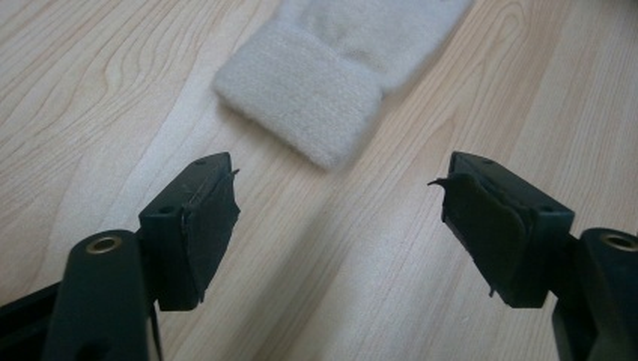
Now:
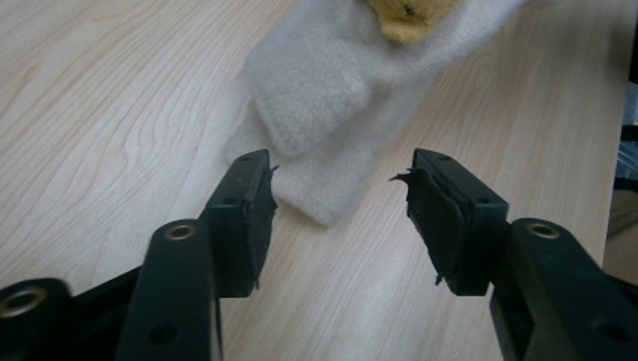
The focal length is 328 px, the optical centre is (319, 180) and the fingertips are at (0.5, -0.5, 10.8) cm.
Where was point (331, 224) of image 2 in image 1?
[331, 167]
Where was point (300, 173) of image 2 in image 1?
[297, 106]
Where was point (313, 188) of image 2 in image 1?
[311, 123]
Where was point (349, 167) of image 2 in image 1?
[353, 104]
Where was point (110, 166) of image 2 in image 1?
[88, 91]
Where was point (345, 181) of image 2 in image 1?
[348, 119]
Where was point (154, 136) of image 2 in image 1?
[139, 62]
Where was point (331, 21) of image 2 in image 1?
out of view
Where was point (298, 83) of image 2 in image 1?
out of view
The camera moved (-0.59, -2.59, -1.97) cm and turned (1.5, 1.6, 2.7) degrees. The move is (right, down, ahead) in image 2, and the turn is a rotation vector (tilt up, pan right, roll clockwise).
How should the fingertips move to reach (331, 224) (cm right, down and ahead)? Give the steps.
In image 1: (331, 167)
Lens distortion: small
With the camera's turn undone = (331, 167) rotated by (-1.5, -1.6, -2.7) degrees = (321, 175)
Disparity in y = 175 - 224 = -49 px
Pixels from centre = 175 - 180 = -5 px
Depth = (focal length * move down - pixels from centre * move ahead) / disparity = (328 * (-2.59) - (-5) * (-1.97)) / (-49) = (-849.52 - 9.85) / (-49) = -859.37 / (-49) = 17.5 cm
Right of the camera = (x - centre x) * depth / focal length = (331 - 319) * 17.5 / 328 = 0.6 cm
Down from the camera = (y - centre y) * depth / focal length = (224 - 180) * 17.5 / 328 = 2.3 cm
From the fingertips = (right, down, depth) - fingertips = (0.6, 2.3, 17.5) - (0.5, -0.5, 10.8) = (0.1, 2.8, 6.7) cm
Between the fingers? no
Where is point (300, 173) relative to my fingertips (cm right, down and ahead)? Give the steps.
In image 1: (297, 106)
Lens distortion: small
With the camera's turn undone = (297, 106) rotated by (-1.5, -1.6, -2.7) degrees = (285, 116)
Disparity in y = 116 - 173 = -57 px
Pixels from centre = 116 - 180 = -64 px
Depth = (focal length * move down - pixels from centre * move ahead) / disparity = (328 * (-2.59) - (-64) * (-1.97)) / (-57) = (-849.52 - 126.08) / (-57) = -975.6 / (-57) = 17.1 cm
Right of the camera = (x - centre x) * depth / focal length = (300 - 319) * 17.1 / 328 = -1.0 cm
Down from the camera = (y - centre y) * depth / focal length = (173 - 180) * 17.1 / 328 = -0.4 cm
From the fingertips = (right, down, depth) - fingertips = (-1.0, -0.4, 17.1) - (0.5, -0.5, 10.8) = (-1.5, 0.1, 6.3) cm
Between the fingers? no
